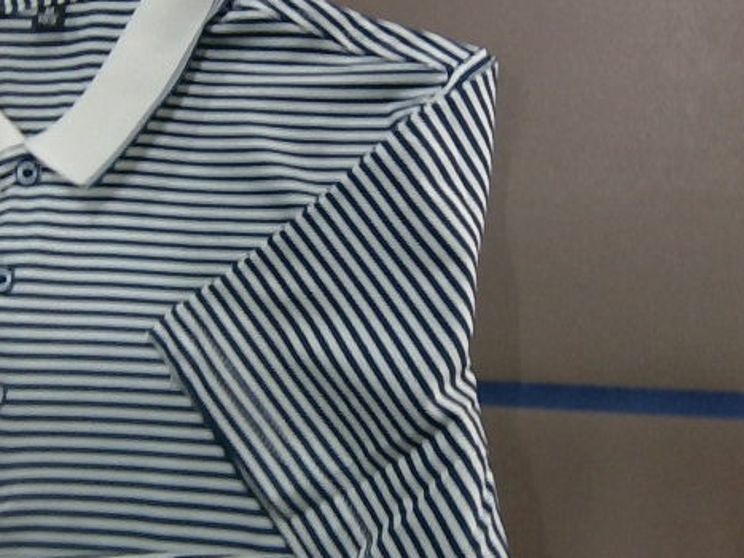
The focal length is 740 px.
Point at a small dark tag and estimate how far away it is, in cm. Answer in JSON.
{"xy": [50, 18], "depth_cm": 34.8}
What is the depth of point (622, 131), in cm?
29.8
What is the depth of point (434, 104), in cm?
29.1
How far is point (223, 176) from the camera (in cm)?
31.5
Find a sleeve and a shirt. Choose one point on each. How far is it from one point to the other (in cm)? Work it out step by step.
Sleeve: at (322, 356), depth ≈ 28.1 cm
Shirt: at (177, 201), depth ≈ 31.5 cm
Offset across the image ≈ 9.0 cm
Depth offset = 31.5 - 28.1 = 3.4 cm
Distance = sqrt(offset across the image^2 + depth offset^2) = sqrt(9.0^2 + 3.4^2) = 9.6 cm
